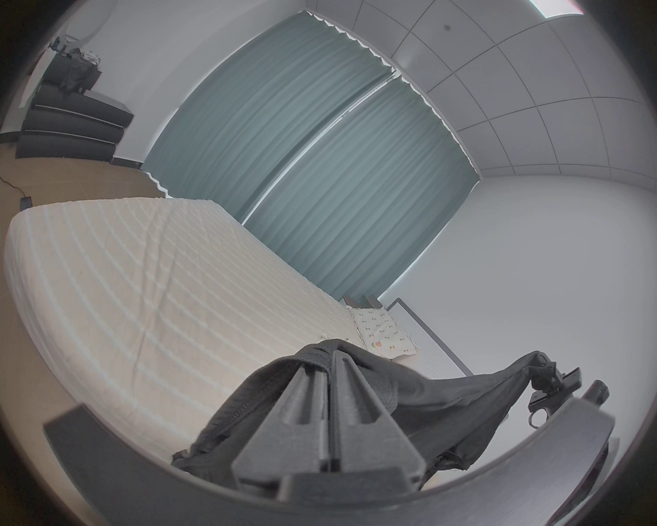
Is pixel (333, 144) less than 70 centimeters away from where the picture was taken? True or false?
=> False
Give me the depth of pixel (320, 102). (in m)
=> The depth is 1.463 meters.
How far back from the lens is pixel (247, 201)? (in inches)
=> Around 66.4 inches.
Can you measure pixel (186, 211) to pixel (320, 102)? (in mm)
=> Roughly 1673 millimeters in a straight line.
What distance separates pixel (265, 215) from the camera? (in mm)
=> Roughly 1760 millimeters from the viewpoint.
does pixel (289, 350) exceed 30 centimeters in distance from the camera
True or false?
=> True
